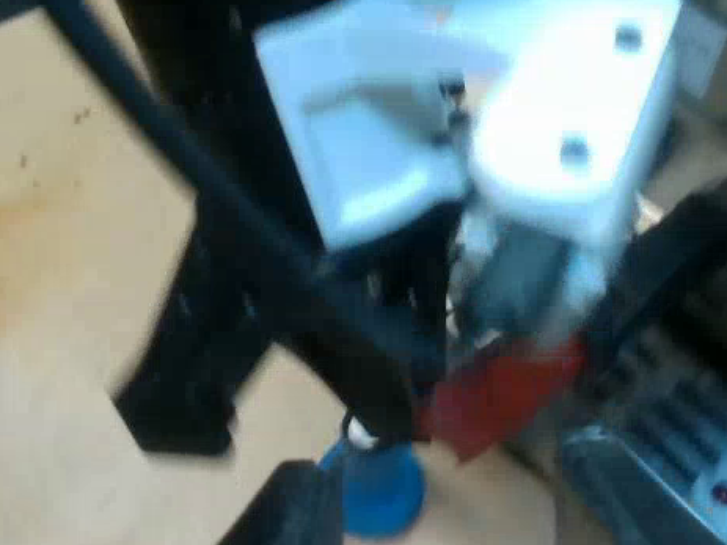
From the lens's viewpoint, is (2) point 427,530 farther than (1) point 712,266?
Yes

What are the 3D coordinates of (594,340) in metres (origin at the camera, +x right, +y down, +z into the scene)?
(0.065, 0.019, 0.267)

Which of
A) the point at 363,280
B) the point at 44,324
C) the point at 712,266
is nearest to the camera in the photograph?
the point at 363,280

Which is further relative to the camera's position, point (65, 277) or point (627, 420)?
point (65, 277)

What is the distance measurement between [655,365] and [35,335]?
1.000 feet

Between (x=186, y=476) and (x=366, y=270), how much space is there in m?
0.267

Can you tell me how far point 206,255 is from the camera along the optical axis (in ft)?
0.663

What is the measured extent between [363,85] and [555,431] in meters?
0.250

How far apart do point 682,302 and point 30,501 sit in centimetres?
31.3

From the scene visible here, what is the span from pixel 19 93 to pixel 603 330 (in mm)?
447

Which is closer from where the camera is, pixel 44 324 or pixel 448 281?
pixel 448 281

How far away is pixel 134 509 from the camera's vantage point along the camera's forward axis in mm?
442

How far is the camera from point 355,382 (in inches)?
10.28

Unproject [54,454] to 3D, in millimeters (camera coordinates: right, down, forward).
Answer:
(-144, 85, 458)

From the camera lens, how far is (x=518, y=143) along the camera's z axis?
158 mm

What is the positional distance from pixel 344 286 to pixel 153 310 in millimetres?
316

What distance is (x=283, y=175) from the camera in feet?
0.683

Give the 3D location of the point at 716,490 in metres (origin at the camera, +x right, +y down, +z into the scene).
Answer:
(0.146, 0.090, 0.388)

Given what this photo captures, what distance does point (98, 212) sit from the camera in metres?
0.545

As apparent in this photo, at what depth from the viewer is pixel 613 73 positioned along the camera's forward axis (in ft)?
0.547

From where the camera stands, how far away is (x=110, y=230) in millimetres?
538

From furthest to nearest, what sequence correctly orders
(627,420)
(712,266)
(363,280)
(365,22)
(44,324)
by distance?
(44,324) → (627,420) → (712,266) → (363,280) → (365,22)

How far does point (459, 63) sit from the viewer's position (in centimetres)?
18.2
